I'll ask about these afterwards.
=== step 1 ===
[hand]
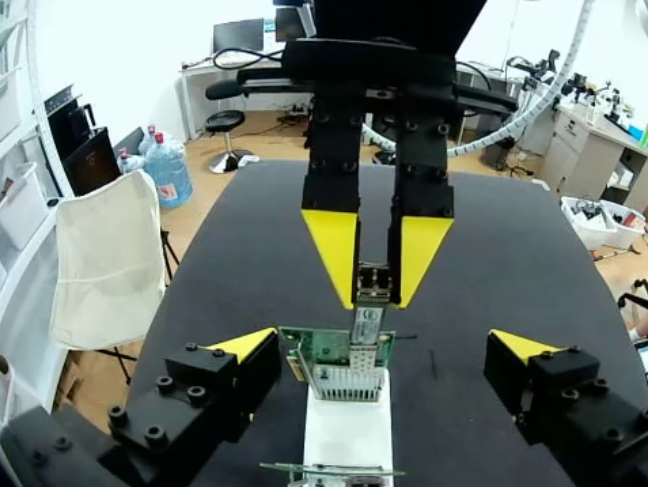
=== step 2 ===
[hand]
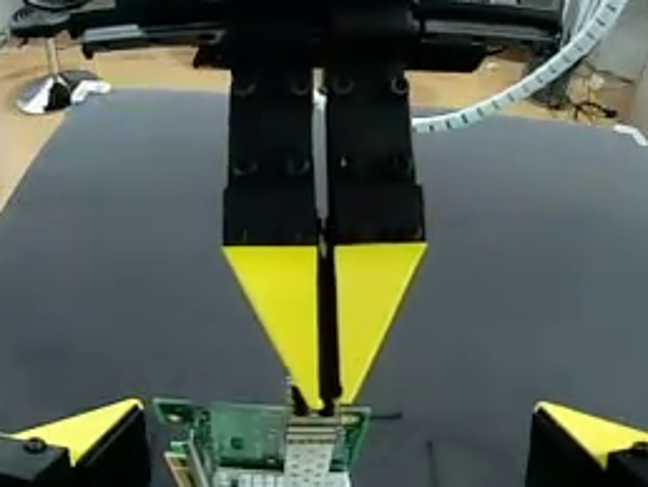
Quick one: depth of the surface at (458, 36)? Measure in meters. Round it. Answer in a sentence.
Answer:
From the lens, the surface at (458, 36) is about 0.14 m away.
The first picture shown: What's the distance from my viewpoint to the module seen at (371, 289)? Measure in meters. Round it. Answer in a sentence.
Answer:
The module seen at (371, 289) lies at roughly 0.12 m from the camera.
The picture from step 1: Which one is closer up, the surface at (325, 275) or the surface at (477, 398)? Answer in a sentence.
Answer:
Of the surface at (477, 398) and the surface at (325, 275), the one nearer the lens is the surface at (477, 398).
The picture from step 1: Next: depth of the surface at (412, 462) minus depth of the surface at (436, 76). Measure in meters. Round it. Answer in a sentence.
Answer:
The extra depth of the surface at (412, 462) over the surface at (436, 76) is 0.09 m.
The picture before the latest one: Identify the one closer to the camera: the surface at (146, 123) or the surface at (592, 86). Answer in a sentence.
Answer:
For the surface at (146, 123) versus the surface at (592, 86), closer to the camera is the surface at (592, 86).
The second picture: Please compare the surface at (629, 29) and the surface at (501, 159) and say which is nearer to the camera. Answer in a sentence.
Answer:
Weighing the surface at (629, 29) against the surface at (501, 159) for camera distance, the nearer is the surface at (501, 159).
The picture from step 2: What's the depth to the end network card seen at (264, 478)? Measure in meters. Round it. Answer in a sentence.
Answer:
By my estimate, the end network card seen at (264, 478) is 0.18 m from the camera.
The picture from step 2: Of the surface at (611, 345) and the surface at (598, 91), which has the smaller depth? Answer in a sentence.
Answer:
Between the surface at (598, 91) and the surface at (611, 345), the nearer to the camera turns out to be the surface at (611, 345).
